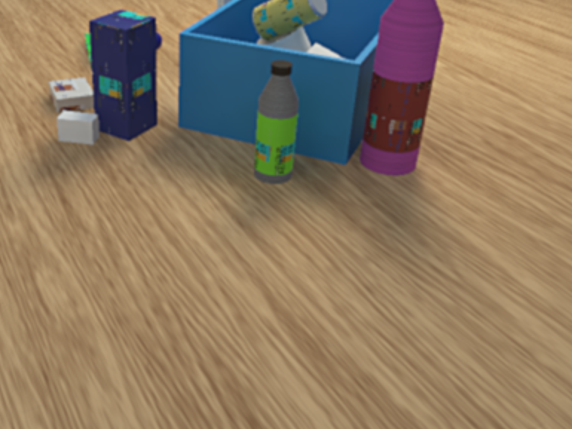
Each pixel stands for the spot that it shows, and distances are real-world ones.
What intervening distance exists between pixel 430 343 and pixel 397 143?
1.264 ft

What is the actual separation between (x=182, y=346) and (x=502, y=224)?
0.51 metres

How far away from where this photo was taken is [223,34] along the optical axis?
4.309 ft

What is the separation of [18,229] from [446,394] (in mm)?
574

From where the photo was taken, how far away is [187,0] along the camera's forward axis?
1908 mm

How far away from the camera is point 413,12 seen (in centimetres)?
103.7

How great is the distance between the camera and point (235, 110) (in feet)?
3.93

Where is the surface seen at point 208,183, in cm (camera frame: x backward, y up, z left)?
(-109.7, 4.7, 11.7)

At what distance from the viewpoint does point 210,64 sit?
1.17m

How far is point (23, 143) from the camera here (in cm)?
115.9

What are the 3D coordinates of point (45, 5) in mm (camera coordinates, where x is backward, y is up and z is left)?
(-1812, 550, 627)

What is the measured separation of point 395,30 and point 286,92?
0.577ft

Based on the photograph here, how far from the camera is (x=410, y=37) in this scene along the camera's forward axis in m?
1.04

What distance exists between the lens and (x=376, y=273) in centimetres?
94.0

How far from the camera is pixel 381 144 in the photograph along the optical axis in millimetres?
1140

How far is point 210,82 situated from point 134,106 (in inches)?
5.19

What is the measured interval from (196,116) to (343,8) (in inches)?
16.71

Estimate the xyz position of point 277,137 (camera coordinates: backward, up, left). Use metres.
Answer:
(-1.068, 0.113, 0.014)
